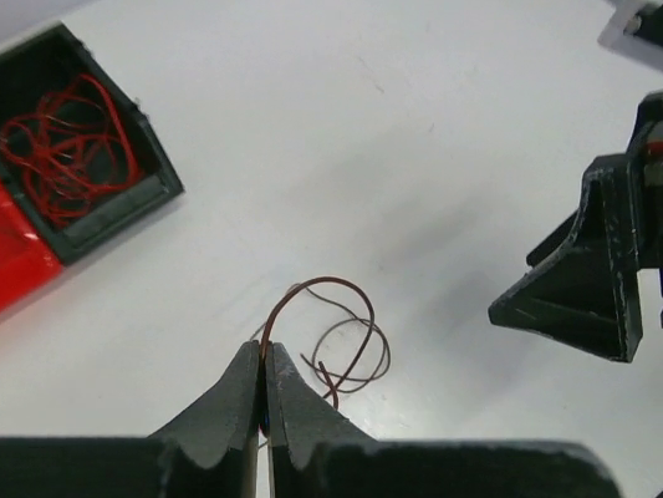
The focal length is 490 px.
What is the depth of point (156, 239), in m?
0.432
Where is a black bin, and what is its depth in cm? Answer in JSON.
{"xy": [6, 86], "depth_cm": 42.6}
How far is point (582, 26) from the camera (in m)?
0.534
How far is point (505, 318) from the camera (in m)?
0.288
